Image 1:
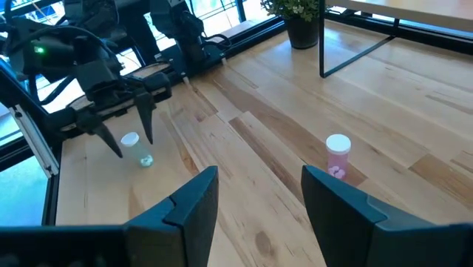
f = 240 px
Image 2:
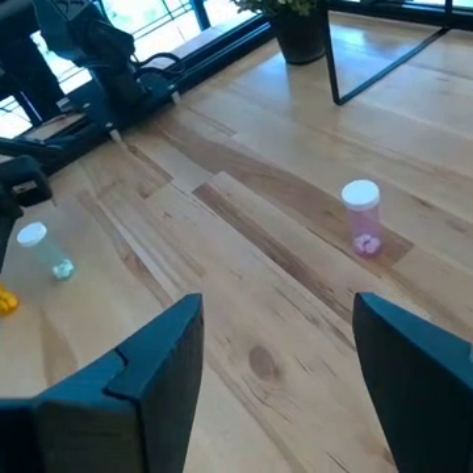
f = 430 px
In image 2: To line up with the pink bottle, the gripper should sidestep right.
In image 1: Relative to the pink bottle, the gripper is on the left.
